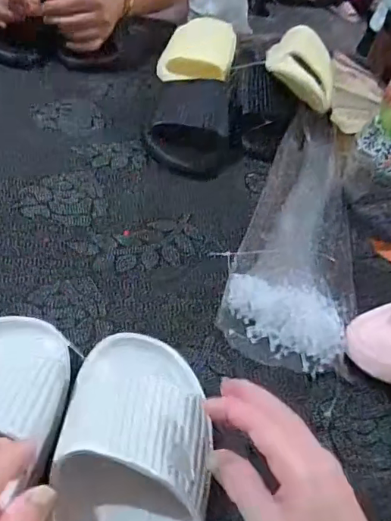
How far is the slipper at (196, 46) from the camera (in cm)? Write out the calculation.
Edge pixels: (158, 58), (234, 57)
Actual span across the line of sight ≈ 11.5 cm
Span in the image = sqrt((234 - 158)^2 + (58 - 57)^2) = 76 px
Focal length ≈ 500 px
Distance = focal length * actual span / span in the image = 500 * 11.5 / 76 = 75.7 cm
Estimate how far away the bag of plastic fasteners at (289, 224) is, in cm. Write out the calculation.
Edge pixels: (303, 104), (276, 367)
Actual span across the line of sight ≈ 30.3 cm
Span in the image = sqrt((303 - 276)^2 + (367 - 104)^2) = 264 px
Distance = focal length * actual span / span in the image = 500 * 30.3 / 264 = 57.4 cm
